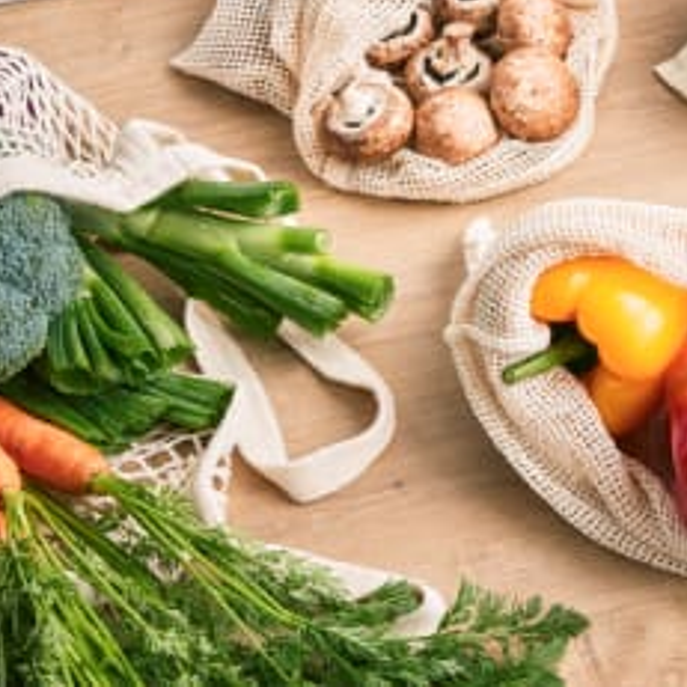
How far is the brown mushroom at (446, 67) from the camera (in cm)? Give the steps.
Edges: (404, 65), (492, 64)
Real span ≈ 6.1 cm
Span in the image = √((492 - 404)² + (65 - 64)²) = 88 px
Focal length ≈ 2020 px
Distance from the camera = focal length × real span / span in the image = 2020 × 6.1 / 88 = 140.0 cm
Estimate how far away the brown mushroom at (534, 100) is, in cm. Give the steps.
Edges: (534, 47), (534, 143)
Real span ≈ 6.5 cm
Span in the image = 143 - 47 = 96 px
Distance from the camera = focal length × real span / span in the image = 2020 × 6.5 / 96 = 136.8 cm
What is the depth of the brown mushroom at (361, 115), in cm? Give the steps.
Edges: (321, 118), (414, 118)
Real span ≈ 6.3 cm
Span in the image = 414 - 321 = 93 px
Distance from the camera = focal length × real span / span in the image = 2020 × 6.3 / 93 = 136.8 cm
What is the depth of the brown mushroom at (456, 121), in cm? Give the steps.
Edges: (413, 131), (499, 131)
Real span ≈ 5.8 cm
Span in the image = 499 - 413 = 86 px
Distance from the camera = focal length × real span / span in the image = 2020 × 5.8 / 86 = 136.2 cm
